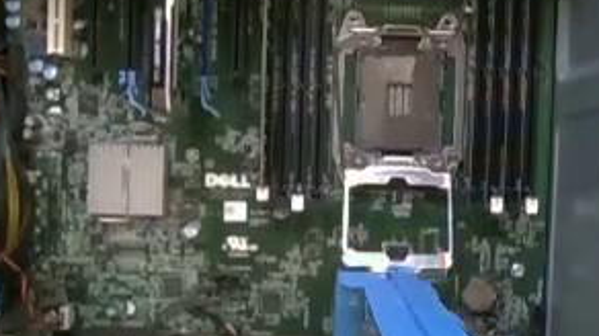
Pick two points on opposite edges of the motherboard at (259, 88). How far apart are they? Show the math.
Actual size ≈ 31.0 cm
Edges: (29, 88), (550, 88)
Size in the image = 550 - 29 = 521 px
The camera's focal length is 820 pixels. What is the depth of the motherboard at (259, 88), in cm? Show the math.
Distance from the camera = focal length · actual size / size in the image = 820 · 31.0 / 521 = 48.8 cm
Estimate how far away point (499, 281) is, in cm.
49.7
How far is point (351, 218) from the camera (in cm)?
48.9
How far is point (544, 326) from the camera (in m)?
0.500
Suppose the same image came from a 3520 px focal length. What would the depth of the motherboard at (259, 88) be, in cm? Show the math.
Distance from the camera = focal length · actual size / size in the image = 3520 · 31.0 / 521 = 209.4 cm
